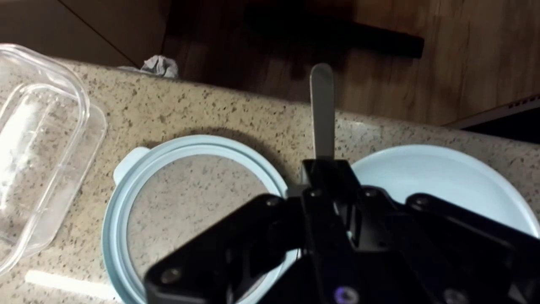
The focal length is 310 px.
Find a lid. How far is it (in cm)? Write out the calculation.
Location: (186, 180)
Edge pixels: (103, 254), (243, 144)
Size in pixels = √((243 − 103)² + (254 − 144)²) = 178 px
Actual size ≈ 16.6 cm
Depth = focal length × actual size / size in pixels = 310 × 16.6 / 178 = 28.9 cm
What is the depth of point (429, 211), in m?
0.12
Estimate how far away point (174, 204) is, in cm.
30.8
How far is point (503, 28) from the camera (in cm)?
116.0
